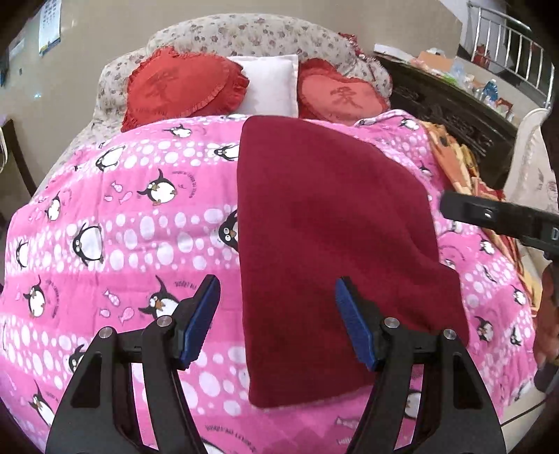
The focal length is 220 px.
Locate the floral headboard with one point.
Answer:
(244, 31)

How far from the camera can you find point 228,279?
0.198 metres

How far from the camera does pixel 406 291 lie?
16.6 cm

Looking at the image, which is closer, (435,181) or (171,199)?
(171,199)

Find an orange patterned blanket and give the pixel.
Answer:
[457, 161]

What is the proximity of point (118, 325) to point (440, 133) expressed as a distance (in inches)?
27.69

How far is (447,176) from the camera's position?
0.374m

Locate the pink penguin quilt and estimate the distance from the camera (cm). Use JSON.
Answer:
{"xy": [122, 227], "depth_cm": 19.4}

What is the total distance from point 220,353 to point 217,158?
22.9 cm

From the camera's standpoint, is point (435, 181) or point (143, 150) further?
point (435, 181)

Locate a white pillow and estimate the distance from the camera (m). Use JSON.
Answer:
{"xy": [269, 84], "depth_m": 0.591}

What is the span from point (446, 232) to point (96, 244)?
1.663 feet

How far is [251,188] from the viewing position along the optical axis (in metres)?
0.179

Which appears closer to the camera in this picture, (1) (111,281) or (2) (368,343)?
(2) (368,343)

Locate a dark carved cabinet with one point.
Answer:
(450, 104)

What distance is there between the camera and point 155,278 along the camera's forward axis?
18.7 cm

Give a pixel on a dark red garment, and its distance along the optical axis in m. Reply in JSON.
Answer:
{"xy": [332, 227], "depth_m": 0.173}

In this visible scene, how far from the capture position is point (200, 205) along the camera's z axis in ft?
0.706

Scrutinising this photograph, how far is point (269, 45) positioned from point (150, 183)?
0.762 metres

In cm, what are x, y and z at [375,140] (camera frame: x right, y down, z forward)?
(19.0, -17.0, 36.0)

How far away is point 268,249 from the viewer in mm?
158

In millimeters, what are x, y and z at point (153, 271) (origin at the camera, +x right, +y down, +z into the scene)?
(-124, 43, 189)

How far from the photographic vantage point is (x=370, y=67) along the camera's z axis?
75.9cm
